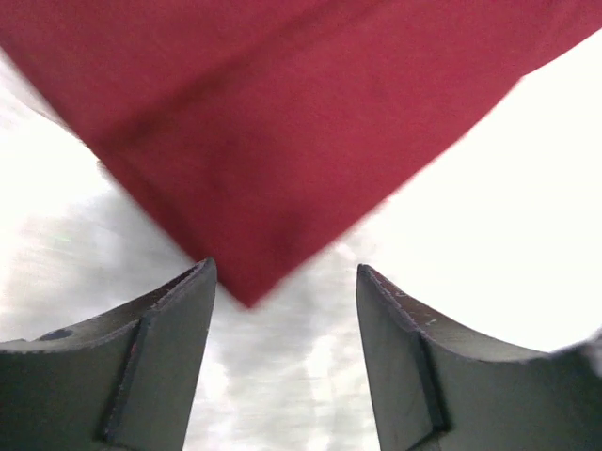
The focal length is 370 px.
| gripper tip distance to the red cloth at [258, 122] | 8.5cm |
